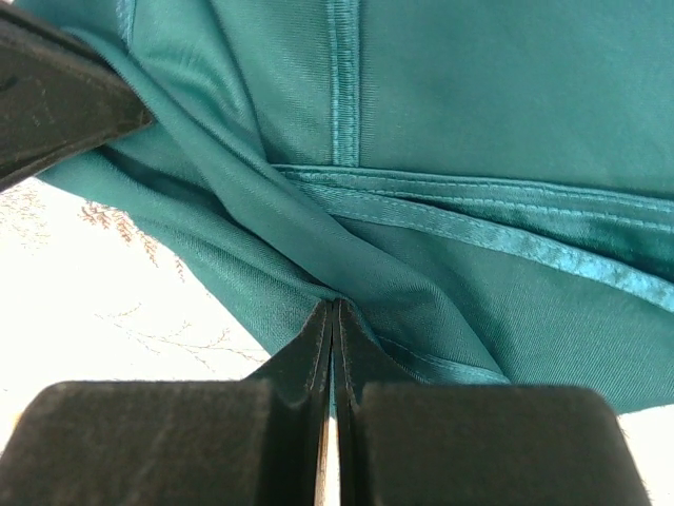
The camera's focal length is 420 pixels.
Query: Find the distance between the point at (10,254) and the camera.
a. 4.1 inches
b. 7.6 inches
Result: b
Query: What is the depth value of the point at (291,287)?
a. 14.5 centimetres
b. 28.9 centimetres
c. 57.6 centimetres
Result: a
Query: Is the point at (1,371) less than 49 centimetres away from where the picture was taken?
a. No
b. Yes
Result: b
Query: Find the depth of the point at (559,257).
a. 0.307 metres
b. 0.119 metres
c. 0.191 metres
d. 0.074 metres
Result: b
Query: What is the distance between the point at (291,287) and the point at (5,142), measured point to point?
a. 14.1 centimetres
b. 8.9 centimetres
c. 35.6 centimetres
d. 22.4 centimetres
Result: b
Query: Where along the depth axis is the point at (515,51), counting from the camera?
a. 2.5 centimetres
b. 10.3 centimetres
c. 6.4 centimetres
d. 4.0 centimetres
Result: b
